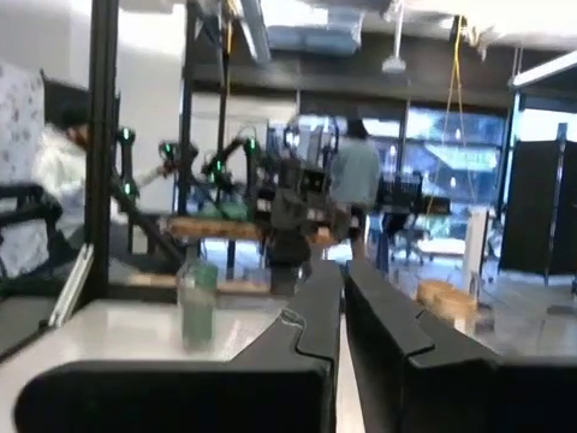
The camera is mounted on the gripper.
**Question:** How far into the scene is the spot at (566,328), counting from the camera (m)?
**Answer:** 3.044m

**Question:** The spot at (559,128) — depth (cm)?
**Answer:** 451.2cm

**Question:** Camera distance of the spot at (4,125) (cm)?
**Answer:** 304.7cm

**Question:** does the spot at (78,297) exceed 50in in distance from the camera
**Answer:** no

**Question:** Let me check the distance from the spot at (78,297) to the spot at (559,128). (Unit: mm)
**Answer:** 5397mm

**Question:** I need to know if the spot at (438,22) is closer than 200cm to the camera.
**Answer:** no

